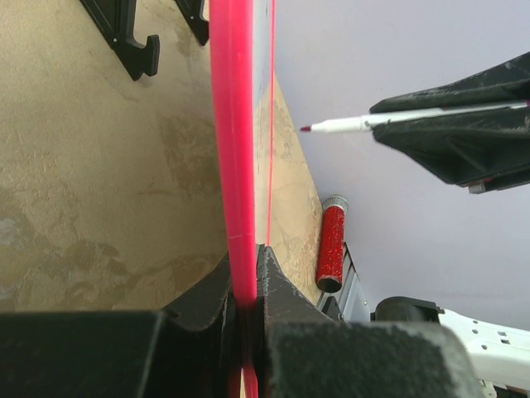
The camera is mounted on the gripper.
Set the gripper width for the red glittery tube: how wide is it?
A: 1.6 cm
B: 3.9 cm
C: 2.5 cm
B
For the marker and the red glittery tube, whose distance to the camera is larger?
A: the marker
B: the red glittery tube
B
